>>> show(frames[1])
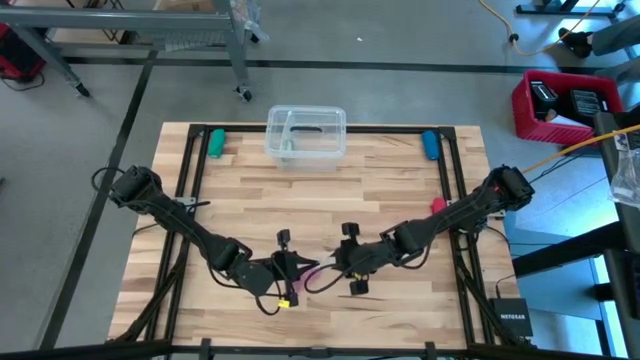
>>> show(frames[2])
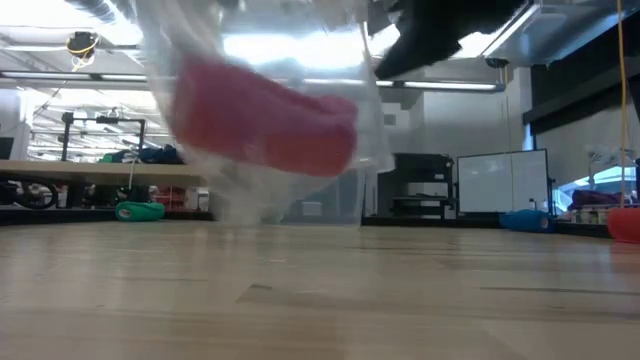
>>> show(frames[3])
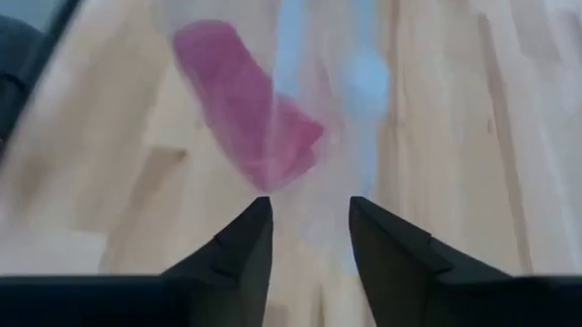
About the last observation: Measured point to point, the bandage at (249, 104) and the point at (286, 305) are 0.162 metres apart.
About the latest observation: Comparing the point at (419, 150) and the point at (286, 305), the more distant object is the point at (419, 150).
